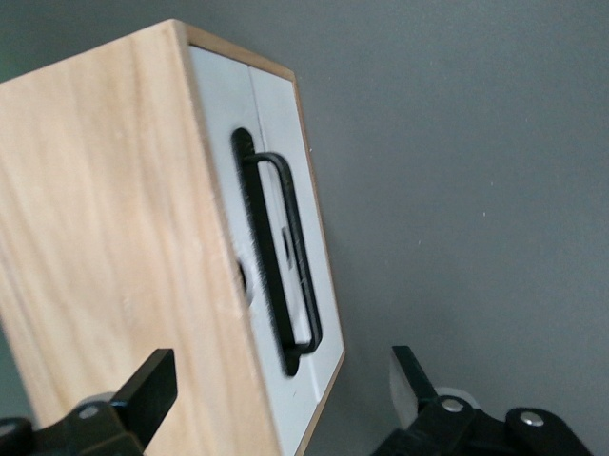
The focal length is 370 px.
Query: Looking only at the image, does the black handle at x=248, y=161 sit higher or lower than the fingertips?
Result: higher
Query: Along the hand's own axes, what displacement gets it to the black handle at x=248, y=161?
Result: 34 millimeters left, 105 millimeters up, 120 millimeters forward
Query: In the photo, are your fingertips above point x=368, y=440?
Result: yes
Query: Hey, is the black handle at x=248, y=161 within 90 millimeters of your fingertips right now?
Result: no
